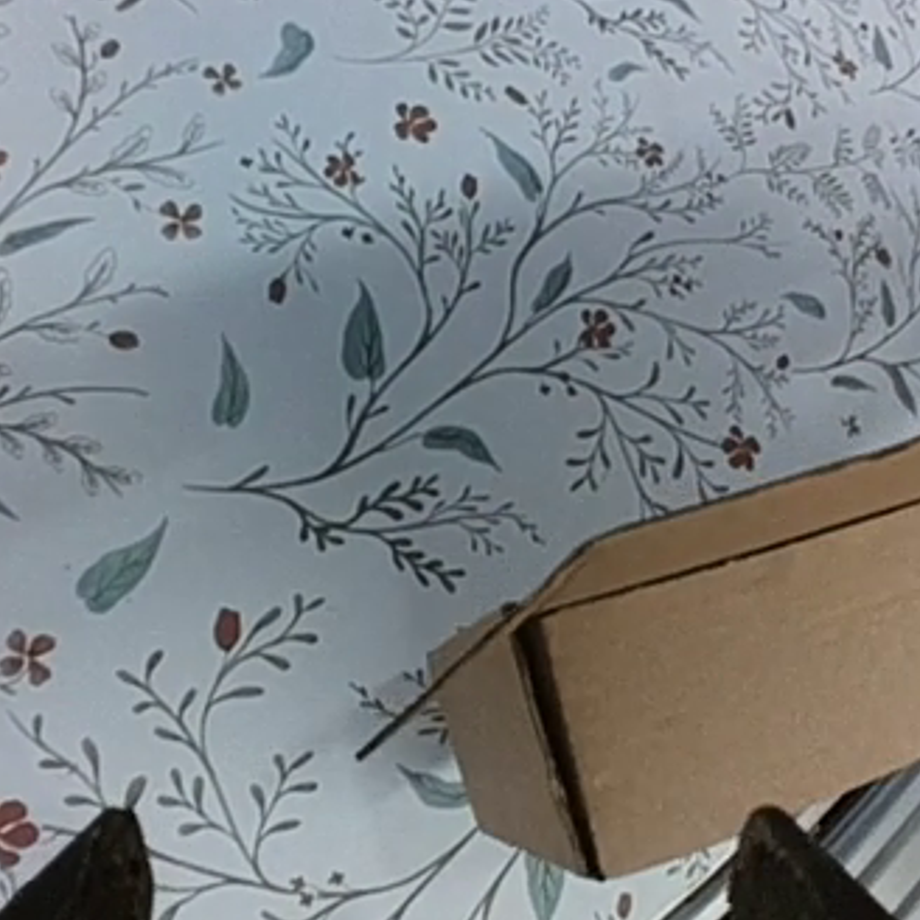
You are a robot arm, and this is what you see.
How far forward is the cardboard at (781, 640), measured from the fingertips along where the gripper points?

6.3 cm.

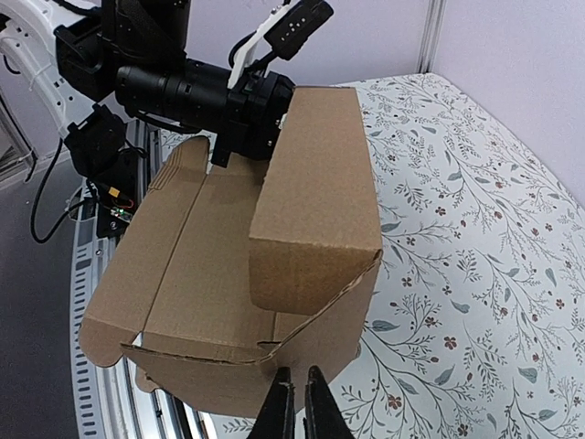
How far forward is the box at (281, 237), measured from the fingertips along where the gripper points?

3.4 cm.

